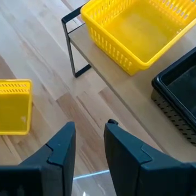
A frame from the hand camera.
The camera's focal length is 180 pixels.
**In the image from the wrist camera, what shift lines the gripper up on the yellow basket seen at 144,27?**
right by 10.2 cm, up by 6.3 cm

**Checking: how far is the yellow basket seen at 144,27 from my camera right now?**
28.1 cm

